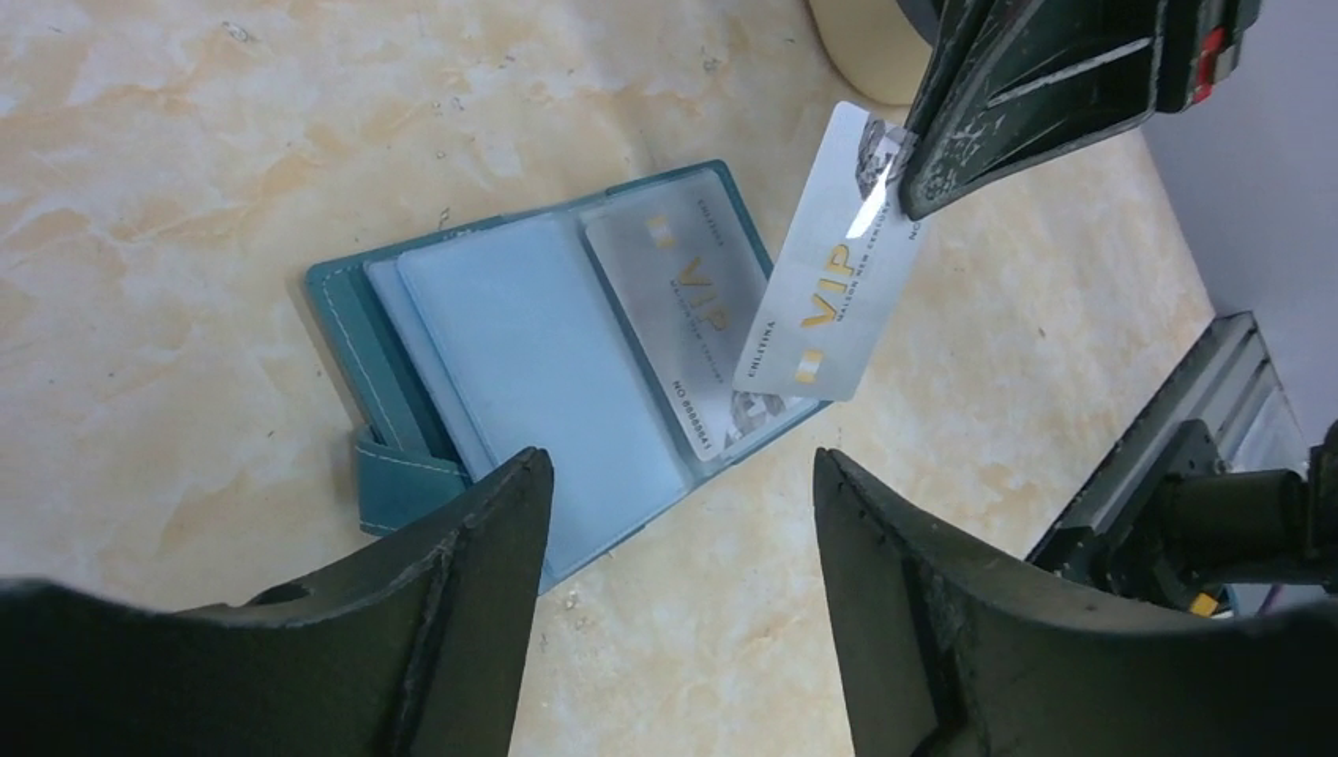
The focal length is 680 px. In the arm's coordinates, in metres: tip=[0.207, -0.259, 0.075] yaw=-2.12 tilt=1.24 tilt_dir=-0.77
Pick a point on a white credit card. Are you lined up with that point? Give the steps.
White credit card: at (852, 240)
Where the gripper would land if it went straight down: (578, 495)
Offset right in the image ≈ 0.061 m
Offset up in the image ≈ 0.073 m
Image right, in the arm's axes = (cos(yaw), sin(yaw)) = (cos(-2.12), sin(-2.12)) = (-0.522, -0.853)
Image up, in the arm's axes = (-sin(yaw), cos(yaw)) = (0.853, -0.522)
Move = offset right × image right + offset up × image up = 0.061 × (-0.522, -0.853) + 0.073 × (0.853, -0.522) = (0.030, -0.090) m
Target = tip + move = (0.207, -0.259) + (0.030, -0.090) = (0.237, -0.349) m
Distance to move = √(0.030² + (-0.090)²) = 0.095 m
Lined up (within 0.02 m)? 0.095 ≥ 0.02, so no
